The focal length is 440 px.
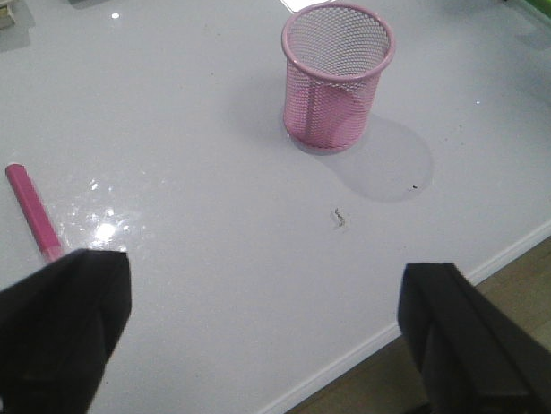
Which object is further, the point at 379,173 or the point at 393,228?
the point at 379,173

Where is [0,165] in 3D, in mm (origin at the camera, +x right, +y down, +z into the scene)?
(-249, -38, 399)

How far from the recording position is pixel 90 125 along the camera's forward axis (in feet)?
1.382

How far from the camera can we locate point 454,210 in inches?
15.07

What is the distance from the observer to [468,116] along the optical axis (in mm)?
432

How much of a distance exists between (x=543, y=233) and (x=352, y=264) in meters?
0.165

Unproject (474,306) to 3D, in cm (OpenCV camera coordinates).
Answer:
(4.0, 2.0, 9.1)

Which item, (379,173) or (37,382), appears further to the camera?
(379,173)

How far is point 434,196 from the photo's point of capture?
38.9cm

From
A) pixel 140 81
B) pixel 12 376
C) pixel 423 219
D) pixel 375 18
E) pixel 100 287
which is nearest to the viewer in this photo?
pixel 12 376

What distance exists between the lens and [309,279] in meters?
0.352

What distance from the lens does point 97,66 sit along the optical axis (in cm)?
45.7

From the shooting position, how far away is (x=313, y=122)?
0.379 m

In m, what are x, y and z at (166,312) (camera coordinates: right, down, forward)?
(-0.083, 0.080, 0.339)

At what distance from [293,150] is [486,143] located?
182 millimetres

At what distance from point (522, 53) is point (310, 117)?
0.272 m

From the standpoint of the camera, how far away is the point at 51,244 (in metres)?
0.352

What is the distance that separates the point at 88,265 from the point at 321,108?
0.288 m

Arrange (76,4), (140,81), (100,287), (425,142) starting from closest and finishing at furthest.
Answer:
(100,287), (425,142), (140,81), (76,4)

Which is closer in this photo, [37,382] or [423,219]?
[37,382]

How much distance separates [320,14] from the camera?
362 millimetres

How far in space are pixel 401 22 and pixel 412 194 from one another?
0.224 m

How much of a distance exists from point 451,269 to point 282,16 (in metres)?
0.459
